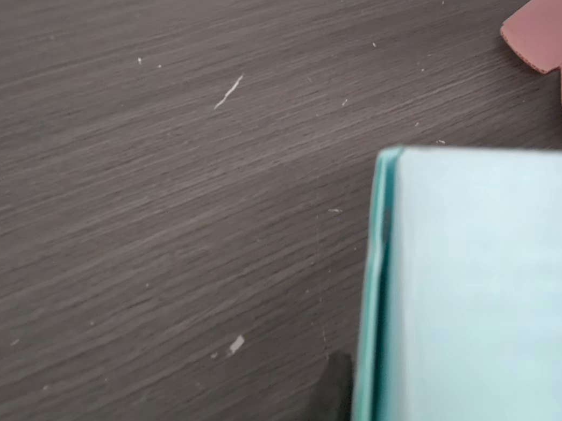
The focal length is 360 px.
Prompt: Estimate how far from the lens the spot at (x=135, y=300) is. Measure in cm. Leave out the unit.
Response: 16.6

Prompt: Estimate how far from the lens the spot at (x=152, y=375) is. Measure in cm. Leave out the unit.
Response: 15.4

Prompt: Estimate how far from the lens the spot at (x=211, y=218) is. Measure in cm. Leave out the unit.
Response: 17.3

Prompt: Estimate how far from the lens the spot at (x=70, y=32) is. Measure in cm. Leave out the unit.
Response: 23.7

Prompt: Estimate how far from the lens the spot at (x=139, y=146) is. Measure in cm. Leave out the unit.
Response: 19.5

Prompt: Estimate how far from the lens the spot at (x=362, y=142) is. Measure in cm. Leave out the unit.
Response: 17.1

